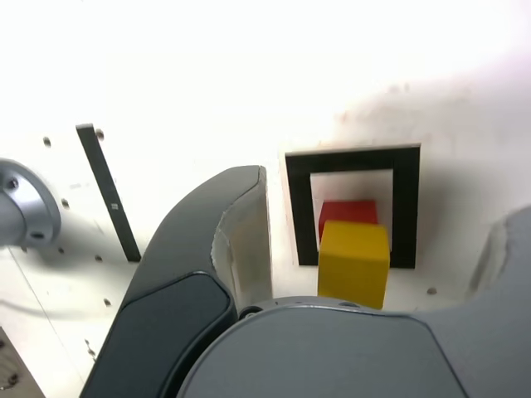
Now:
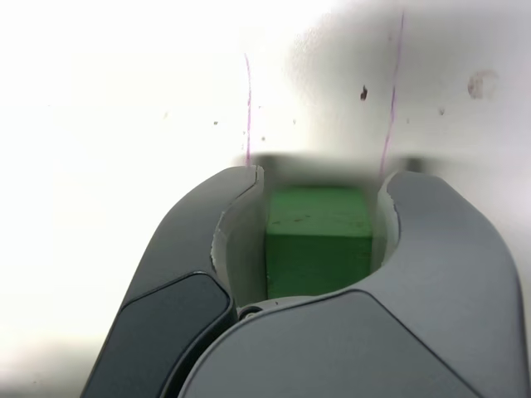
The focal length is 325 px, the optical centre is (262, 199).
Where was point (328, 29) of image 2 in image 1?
out of view
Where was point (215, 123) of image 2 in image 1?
out of view
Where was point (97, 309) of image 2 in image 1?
out of view
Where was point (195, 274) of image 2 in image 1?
on the gripper
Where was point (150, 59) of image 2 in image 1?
out of view
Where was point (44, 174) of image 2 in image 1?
out of view
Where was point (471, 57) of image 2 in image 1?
out of view
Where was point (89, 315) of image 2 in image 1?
out of view
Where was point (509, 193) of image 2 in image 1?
out of view
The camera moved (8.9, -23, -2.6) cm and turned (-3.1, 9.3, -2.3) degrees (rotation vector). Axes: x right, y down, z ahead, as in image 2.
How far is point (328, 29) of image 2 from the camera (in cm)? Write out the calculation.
Same point in image 1: out of view, so can't triangulate
Depth ≈ 12.5 cm
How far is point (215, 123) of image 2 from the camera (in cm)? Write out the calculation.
Same point in image 1: out of view, so can't triangulate
Depth ≈ 14.9 cm
